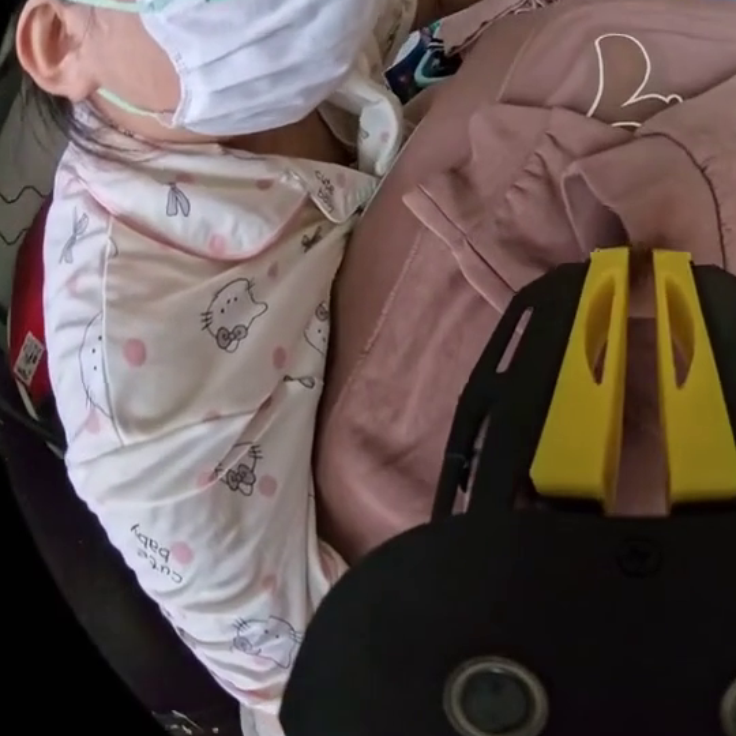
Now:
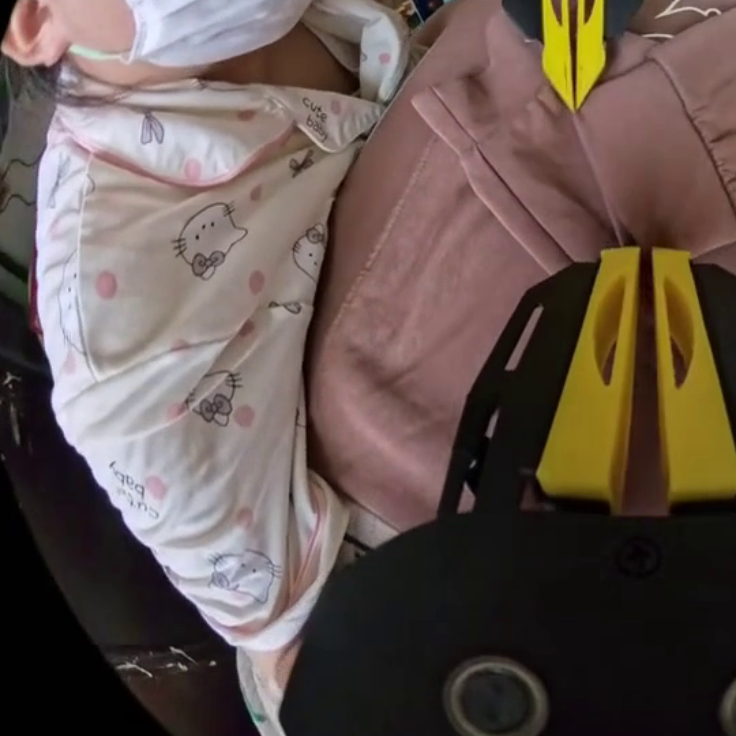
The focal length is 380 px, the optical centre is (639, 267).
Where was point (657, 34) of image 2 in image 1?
[624, 122]
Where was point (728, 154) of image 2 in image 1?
[694, 234]
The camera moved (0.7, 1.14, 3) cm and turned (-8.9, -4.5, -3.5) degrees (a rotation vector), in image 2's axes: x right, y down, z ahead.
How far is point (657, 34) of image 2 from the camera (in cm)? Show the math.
Match in image 1: (624, 122)
Lens distortion: too large to triangulate
Estimated depth ≈ 32.7 cm
